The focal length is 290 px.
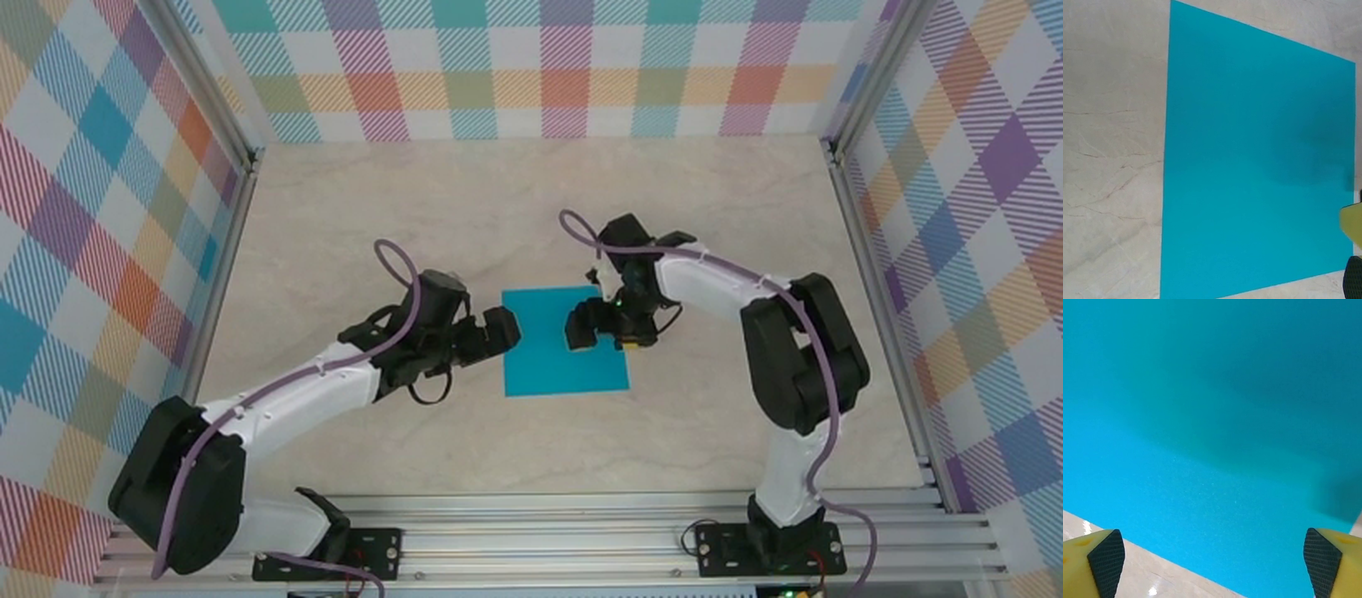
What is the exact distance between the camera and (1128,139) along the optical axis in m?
0.169

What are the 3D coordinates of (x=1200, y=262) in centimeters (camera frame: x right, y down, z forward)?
(-0.8, 7.5, 19.0)

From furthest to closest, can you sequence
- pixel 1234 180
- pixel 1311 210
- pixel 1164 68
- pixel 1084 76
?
1. pixel 1311 210
2. pixel 1234 180
3. pixel 1164 68
4. pixel 1084 76

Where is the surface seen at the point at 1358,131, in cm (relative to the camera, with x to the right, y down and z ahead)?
(14.2, -1.7, 29.1)

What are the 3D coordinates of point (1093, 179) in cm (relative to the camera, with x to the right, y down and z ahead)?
(-6.6, 1.7, 15.7)

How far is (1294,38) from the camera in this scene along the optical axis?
247 mm

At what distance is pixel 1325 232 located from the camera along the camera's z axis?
0.849ft

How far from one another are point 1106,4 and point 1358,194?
0.875 feet

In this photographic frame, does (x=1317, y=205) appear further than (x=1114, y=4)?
Yes

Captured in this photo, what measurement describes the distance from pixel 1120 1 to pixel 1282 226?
19.4 centimetres

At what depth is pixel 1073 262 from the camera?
149mm

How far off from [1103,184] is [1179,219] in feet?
0.174

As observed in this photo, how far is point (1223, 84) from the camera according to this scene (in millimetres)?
207

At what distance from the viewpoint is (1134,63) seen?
0.173m

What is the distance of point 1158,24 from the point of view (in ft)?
0.600

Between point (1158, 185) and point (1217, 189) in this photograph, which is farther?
point (1217, 189)

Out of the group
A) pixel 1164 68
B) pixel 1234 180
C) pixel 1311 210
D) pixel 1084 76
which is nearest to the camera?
pixel 1084 76

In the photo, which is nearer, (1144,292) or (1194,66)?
(1144,292)

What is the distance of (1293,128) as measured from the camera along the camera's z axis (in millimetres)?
243

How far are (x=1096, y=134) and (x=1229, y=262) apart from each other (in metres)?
0.125

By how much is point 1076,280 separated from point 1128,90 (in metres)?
0.110

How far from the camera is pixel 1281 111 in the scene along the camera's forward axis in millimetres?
236

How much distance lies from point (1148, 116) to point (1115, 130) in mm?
22
